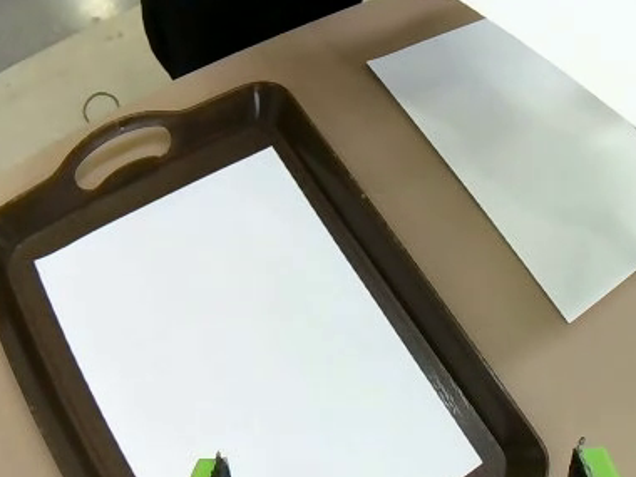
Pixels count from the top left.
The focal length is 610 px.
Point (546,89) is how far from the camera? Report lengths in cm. 55.9 cm
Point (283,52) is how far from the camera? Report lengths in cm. 54.6 cm
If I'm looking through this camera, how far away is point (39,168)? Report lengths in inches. 18.7 in
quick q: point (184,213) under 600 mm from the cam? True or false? True
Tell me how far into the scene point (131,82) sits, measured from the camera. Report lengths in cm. 150.7 cm
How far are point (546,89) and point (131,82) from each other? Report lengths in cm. 121.5 cm
